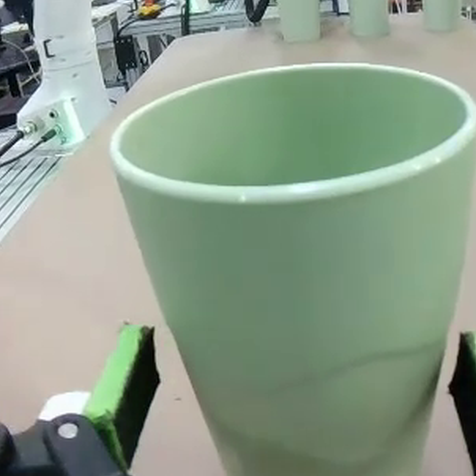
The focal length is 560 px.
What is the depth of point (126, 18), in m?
2.677
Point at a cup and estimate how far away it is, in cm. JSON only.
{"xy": [301, 235], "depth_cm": 10.0}
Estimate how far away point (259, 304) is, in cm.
10.9
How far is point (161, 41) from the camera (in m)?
2.747
